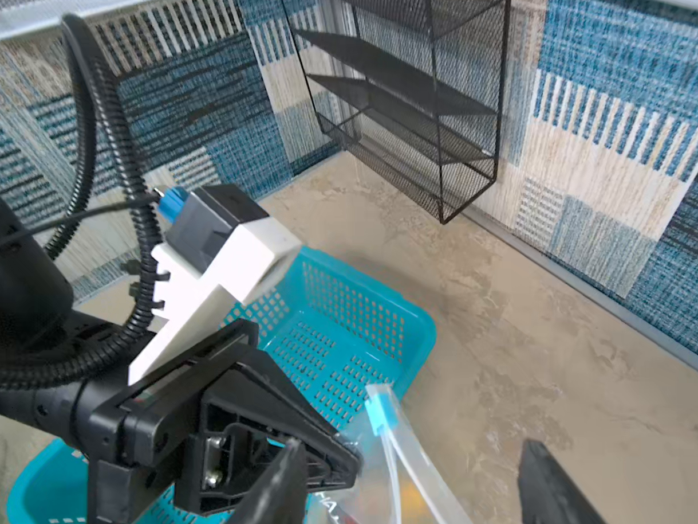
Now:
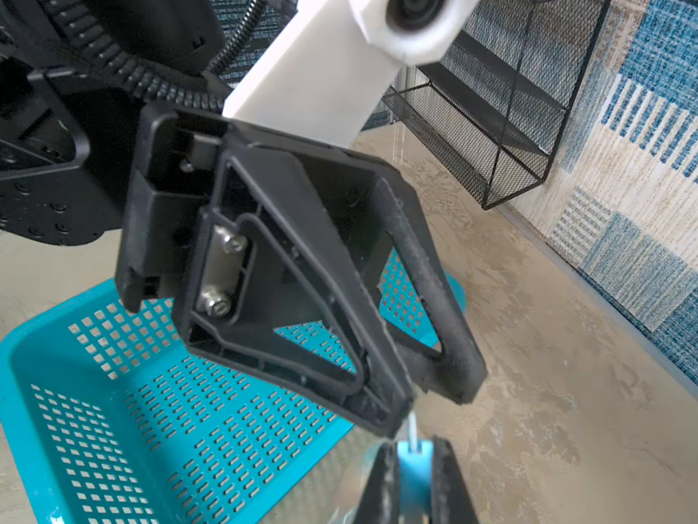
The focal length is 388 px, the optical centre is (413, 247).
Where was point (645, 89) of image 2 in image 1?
[564, 79]
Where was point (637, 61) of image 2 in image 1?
[551, 55]
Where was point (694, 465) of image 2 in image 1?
[679, 421]
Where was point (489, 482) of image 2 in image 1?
[492, 488]
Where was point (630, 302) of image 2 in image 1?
[599, 275]
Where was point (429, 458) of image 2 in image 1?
moved
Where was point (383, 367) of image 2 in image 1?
moved
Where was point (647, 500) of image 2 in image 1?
[640, 466]
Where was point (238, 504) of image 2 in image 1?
out of view
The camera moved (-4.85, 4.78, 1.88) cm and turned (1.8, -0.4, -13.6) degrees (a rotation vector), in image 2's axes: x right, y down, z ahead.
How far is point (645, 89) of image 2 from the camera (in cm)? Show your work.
Match in image 1: (564, 79)
Lens distortion: small, but non-square pixels can throw off triangulation
Depth by eye ~ 46.4 cm
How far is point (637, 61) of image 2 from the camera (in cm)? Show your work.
Match in image 1: (551, 55)
Lens distortion: small, but non-square pixels can throw off triangulation
Depth by eye ~ 46.1 cm
